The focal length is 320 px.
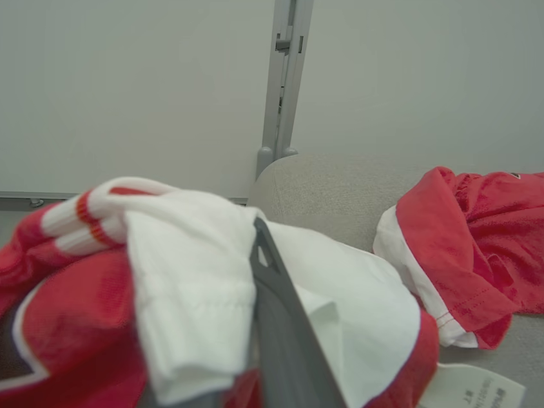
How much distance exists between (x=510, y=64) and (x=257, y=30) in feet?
1.996

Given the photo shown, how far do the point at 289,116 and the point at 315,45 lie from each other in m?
0.168

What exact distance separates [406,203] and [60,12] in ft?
2.496

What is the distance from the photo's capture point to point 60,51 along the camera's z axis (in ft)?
2.102

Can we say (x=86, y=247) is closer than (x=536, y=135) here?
Yes

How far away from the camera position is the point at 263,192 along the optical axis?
1.642 ft

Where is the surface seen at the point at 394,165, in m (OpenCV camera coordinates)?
(0.181, -0.058, 0.498)

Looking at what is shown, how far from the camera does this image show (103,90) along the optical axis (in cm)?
70.1

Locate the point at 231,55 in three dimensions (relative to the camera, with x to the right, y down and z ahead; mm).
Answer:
(-92, -338, 706)

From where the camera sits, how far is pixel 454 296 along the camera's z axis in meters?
0.228

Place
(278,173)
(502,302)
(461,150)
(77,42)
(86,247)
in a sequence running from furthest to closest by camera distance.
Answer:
(461,150), (77,42), (278,173), (502,302), (86,247)

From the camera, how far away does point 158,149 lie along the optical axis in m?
0.798

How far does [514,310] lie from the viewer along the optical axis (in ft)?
0.703

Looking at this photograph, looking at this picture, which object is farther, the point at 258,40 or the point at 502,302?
the point at 258,40

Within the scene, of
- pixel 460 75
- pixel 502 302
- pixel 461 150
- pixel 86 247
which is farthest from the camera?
pixel 461 150

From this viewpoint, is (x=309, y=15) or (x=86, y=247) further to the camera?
(x=309, y=15)

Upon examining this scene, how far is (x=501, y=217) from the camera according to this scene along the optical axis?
294 millimetres

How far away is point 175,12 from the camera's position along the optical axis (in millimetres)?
642

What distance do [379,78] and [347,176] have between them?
0.431 meters

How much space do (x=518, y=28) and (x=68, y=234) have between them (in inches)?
39.23

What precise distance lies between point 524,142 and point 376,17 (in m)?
0.555

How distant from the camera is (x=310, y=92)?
2.538 feet

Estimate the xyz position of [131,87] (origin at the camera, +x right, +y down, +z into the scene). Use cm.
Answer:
(-33.2, -27.8, 70.7)
